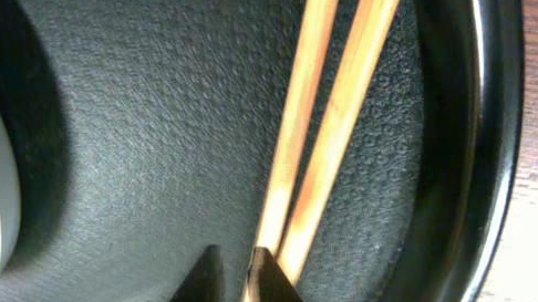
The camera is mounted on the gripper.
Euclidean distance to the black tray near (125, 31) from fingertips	0.082 m
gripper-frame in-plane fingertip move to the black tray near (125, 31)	left: 0.037 m, up: 0.052 m
